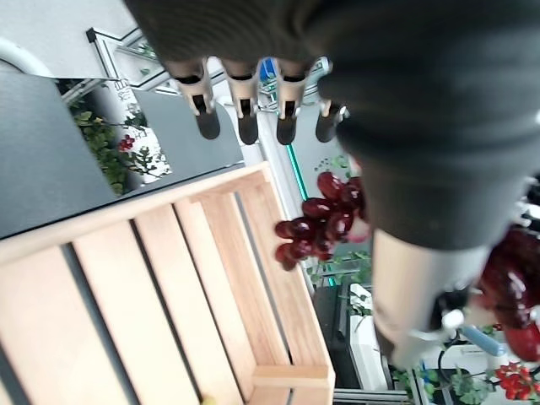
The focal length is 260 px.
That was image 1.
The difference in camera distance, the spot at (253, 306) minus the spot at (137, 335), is 6.1 inches.
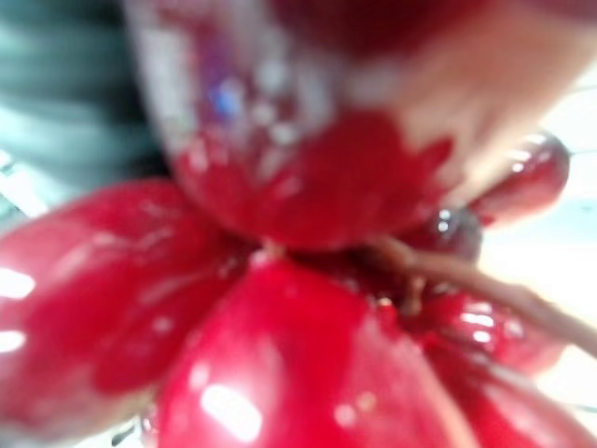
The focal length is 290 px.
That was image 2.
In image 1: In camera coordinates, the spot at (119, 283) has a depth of 11.3 inches.
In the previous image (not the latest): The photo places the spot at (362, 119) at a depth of 2.4 inches.
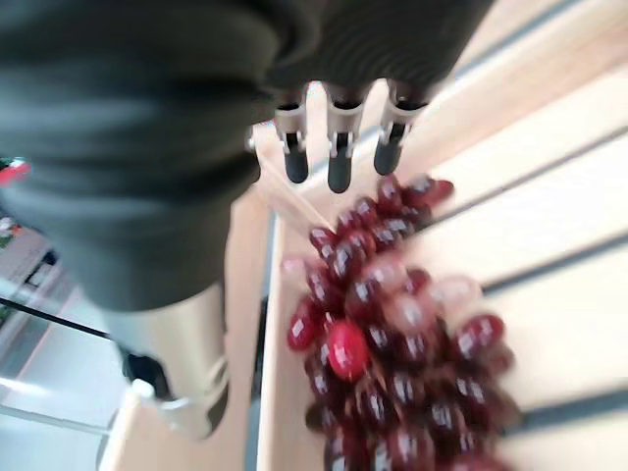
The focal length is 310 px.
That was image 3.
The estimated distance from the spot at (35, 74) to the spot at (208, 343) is 2.4 inches.
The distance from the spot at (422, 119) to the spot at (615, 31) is 5.5 inches.
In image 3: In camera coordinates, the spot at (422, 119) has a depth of 10.0 inches.
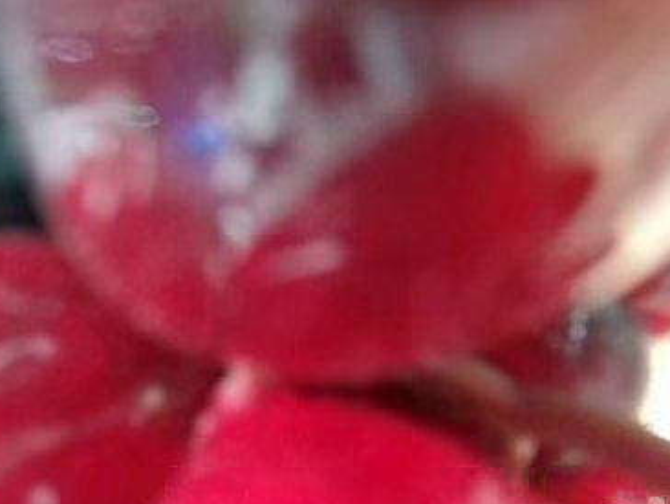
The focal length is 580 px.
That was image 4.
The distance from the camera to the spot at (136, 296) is 2.3 inches.
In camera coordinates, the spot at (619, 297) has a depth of 3.0 inches.
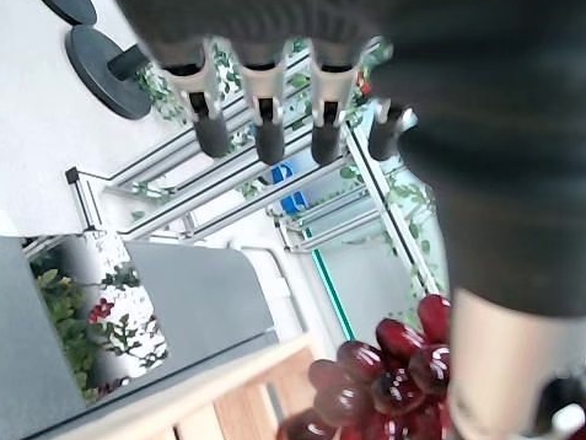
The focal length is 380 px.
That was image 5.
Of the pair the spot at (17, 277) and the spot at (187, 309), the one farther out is the spot at (187, 309).
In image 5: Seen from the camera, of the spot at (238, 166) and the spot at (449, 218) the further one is the spot at (238, 166).
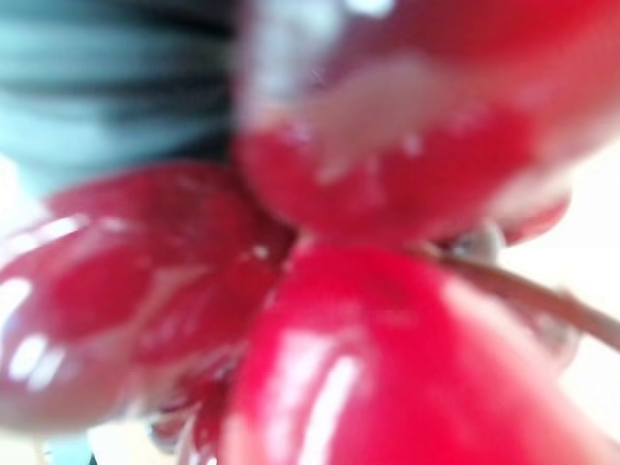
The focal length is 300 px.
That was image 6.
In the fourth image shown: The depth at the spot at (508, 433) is 2.6 inches.
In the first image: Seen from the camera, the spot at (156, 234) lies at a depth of 13.5 inches.
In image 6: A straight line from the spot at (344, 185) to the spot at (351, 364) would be 1.4 inches long.
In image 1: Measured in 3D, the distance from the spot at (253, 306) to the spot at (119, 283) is 8.7 inches.
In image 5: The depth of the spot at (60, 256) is 13.5 inches.
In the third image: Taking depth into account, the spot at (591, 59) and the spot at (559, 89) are 1.0 inches apart.
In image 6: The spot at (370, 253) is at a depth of 2.7 inches.
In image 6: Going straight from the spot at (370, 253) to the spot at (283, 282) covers 0.9 inches.
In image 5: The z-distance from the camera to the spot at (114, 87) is 58.9 inches.
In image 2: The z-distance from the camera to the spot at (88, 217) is 2.1 inches.
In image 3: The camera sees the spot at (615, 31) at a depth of 8.3 inches.
